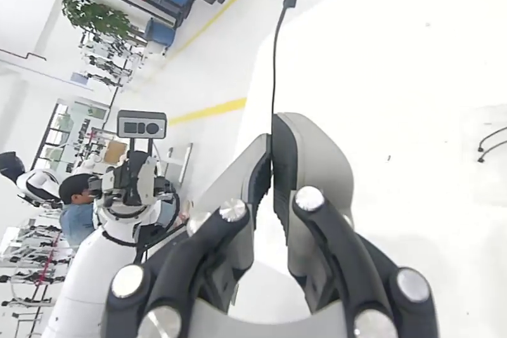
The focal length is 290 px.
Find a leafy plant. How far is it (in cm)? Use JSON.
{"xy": [92, 16], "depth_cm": 515.8}
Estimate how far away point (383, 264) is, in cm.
7.3
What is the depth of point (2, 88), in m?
5.443
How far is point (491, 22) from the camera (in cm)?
34.6
